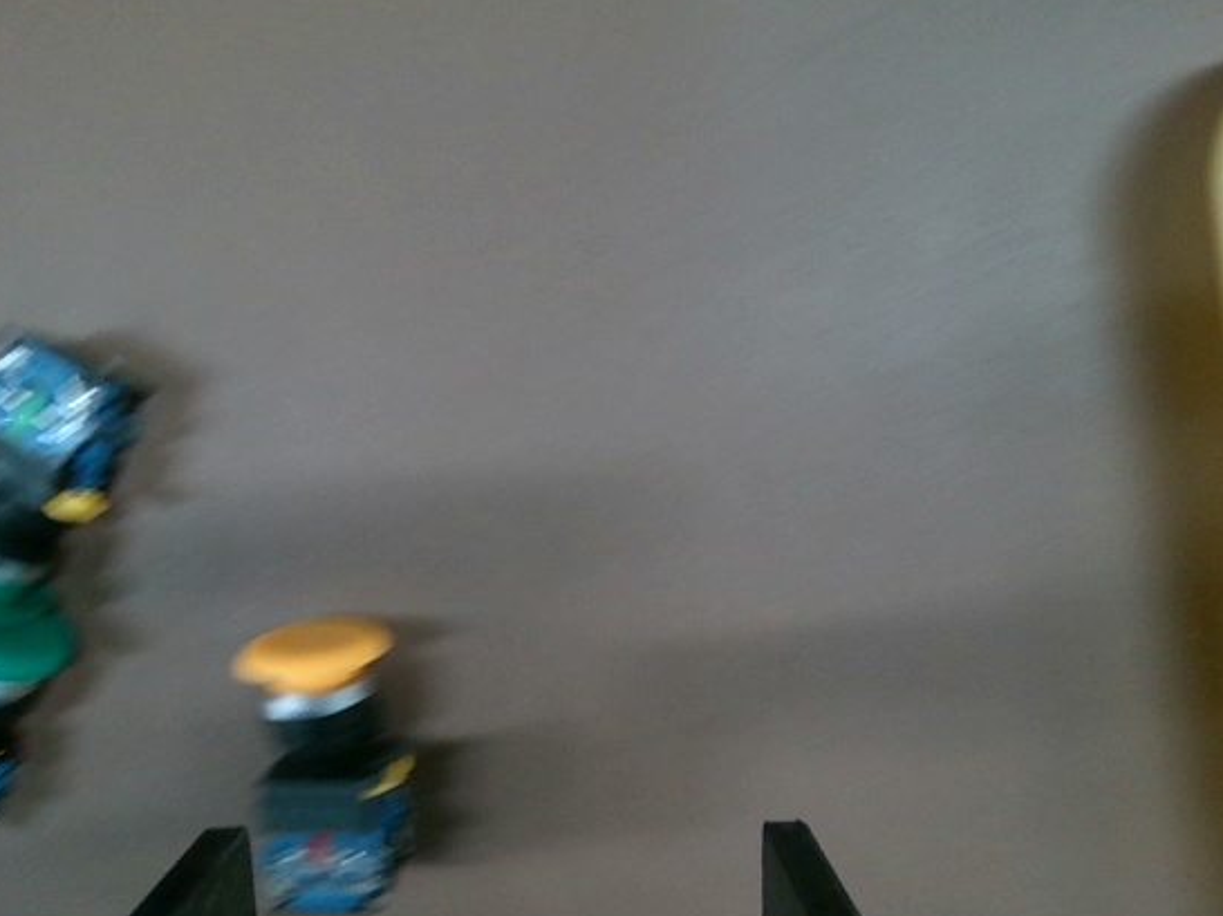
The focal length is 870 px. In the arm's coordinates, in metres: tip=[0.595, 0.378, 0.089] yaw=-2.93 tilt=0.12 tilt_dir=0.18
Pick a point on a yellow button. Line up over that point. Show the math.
Yellow button: pixel (307, 655)
Going straight down, the gripper lands at: (564, 691)
Gap right in the image: about -0.066 m
Gap up in the image: about 0.017 m
Image right, in the arm's axes = (cos(yaw), sin(yaw)) = (cos(-2.93), sin(-2.93)) = (-0.978, -0.210)
Image up, in the arm's axes = (-sin(yaw), cos(yaw)) = (0.210, -0.978)
Move = gap right * image right + gap up * image up = -0.066 * (-0.978, -0.210) + 0.017 * (0.210, -0.978) = (0.068, -0.003) m
New position = tip + move = (0.595, 0.378) + (0.068, -0.003) = (0.663, 0.375) m
Distance to move = sqrt(0.068^2 + (-0.003)^2) = 0.068 m
Lined up before moving (within 0.02 m)? 0.068 >= 0.02, so no
